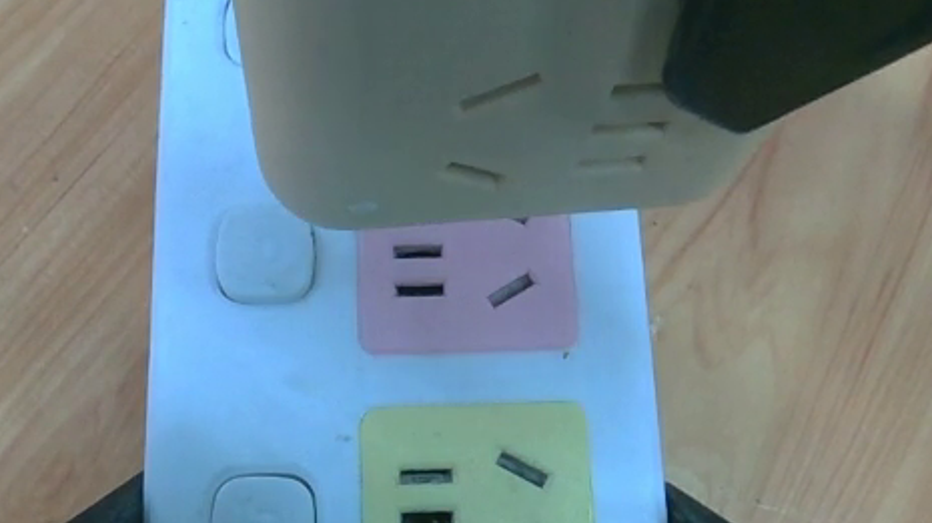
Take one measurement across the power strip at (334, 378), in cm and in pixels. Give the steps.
Actual size ≈ 7.5 cm
Edges: (149, 378), (652, 378)
Size in pixels = 652 - 149 = 503 px
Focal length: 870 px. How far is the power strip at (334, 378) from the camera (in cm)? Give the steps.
Depth = focal length × actual size / size in pixels = 870 × 7.5 / 503 = 13.0 cm
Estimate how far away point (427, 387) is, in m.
0.128
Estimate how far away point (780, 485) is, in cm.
16.0
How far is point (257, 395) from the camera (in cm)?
12.9
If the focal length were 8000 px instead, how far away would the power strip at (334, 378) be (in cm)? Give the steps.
Depth = focal length × actual size / size in pixels = 8000 × 7.5 / 503 = 119.3 cm
